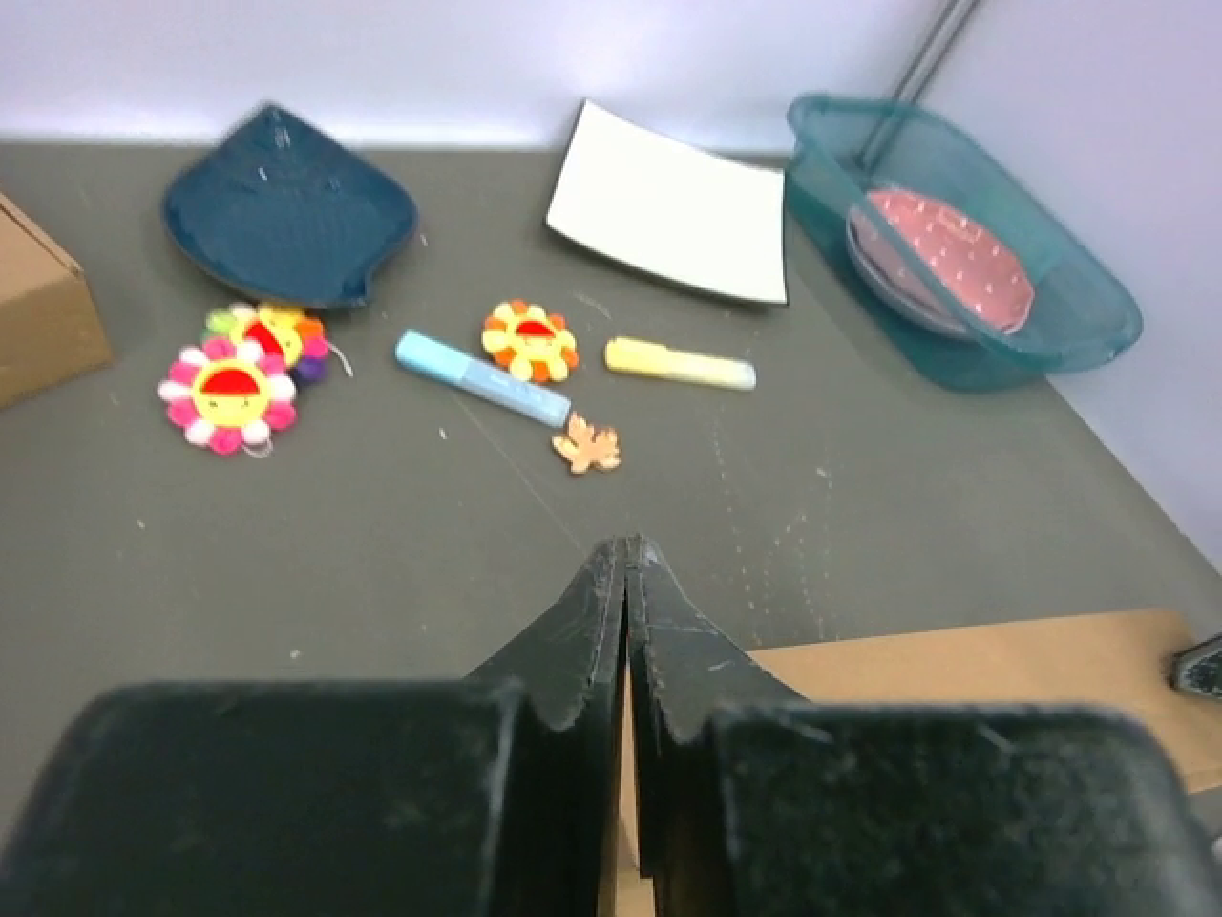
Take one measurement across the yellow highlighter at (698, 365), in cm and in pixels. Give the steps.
Real size ~ 11.8 cm
Edge pixels: (605, 352), (754, 374)
Apparent size = sqrt((754 - 605)**2 + (374 - 352)**2) = 151 px
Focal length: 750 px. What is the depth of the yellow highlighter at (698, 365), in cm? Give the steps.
Distance = focal length * real size / apparent size = 750 * 11.8 / 151 = 58.6 cm
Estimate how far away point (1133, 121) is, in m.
0.677
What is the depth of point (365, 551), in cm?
40.8
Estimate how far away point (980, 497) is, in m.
0.589
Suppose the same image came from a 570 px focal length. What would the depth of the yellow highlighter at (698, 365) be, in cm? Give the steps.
Distance = focal length * real size / apparent size = 570 * 11.8 / 151 = 44.5 cm
